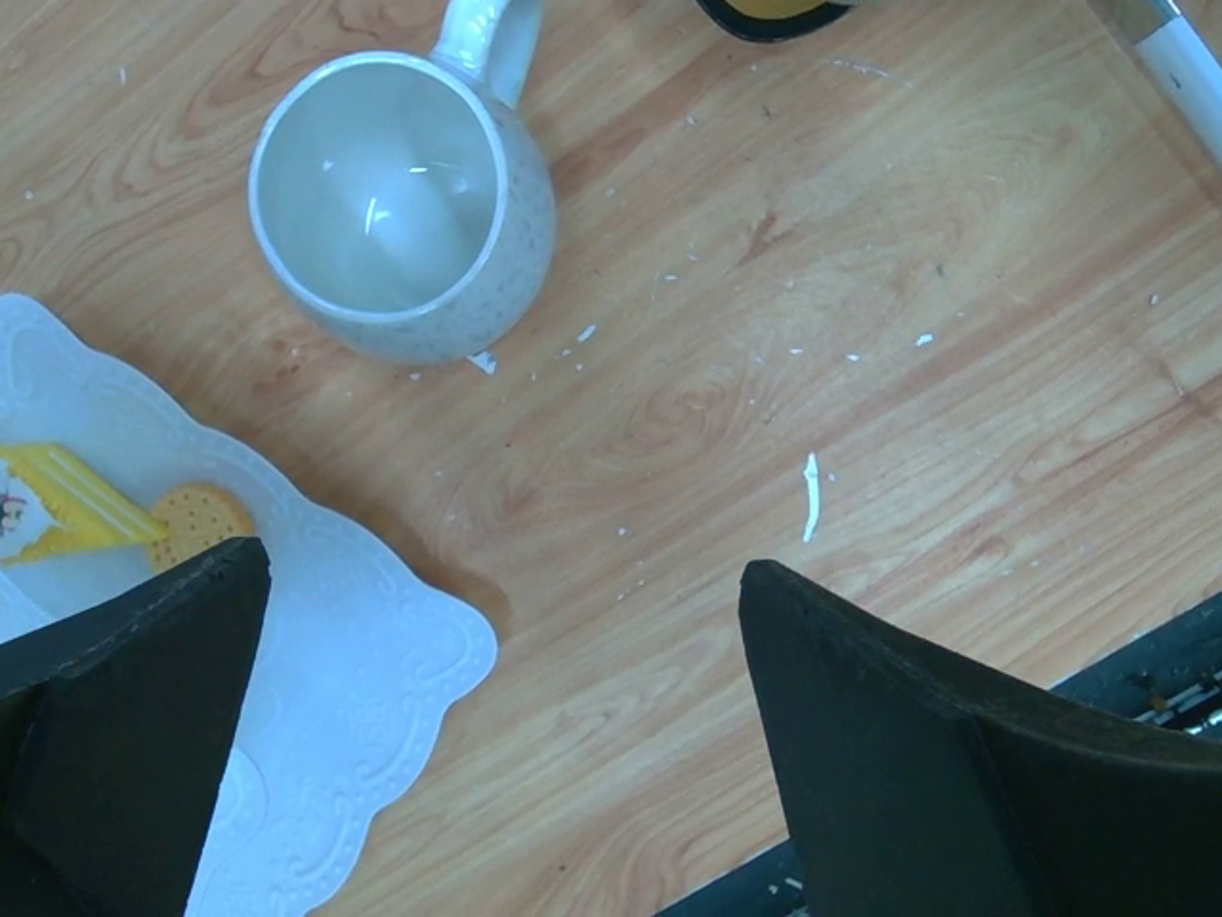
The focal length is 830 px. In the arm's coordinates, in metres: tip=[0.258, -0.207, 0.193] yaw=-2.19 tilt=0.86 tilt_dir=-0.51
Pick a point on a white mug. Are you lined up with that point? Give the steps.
White mug: at (403, 214)
Spot straight below the gripper: (567, 503)
Offset right in the picture ≈ -0.065 m
Offset up in the picture ≈ 0.111 m
Picture right, in the arm's axes = (cos(yaw), sin(yaw)) = (cos(-2.19), sin(-2.19)) = (-0.580, -0.814)
Picture up, in the arm's axes = (-sin(yaw), cos(yaw)) = (0.814, -0.580)
Move = offset right × picture right + offset up × picture up = -0.065 × (-0.580, -0.814) + 0.111 × (0.814, -0.580) = (0.128, -0.011) m
New position = tip + move = (0.258, -0.207) + (0.128, -0.011) = (0.386, -0.218) m
Distance to move = √(0.128² + (-0.011)²) = 0.128 m
Lined up (within 0.02 m)? 0.128 ≥ 0.02, so no
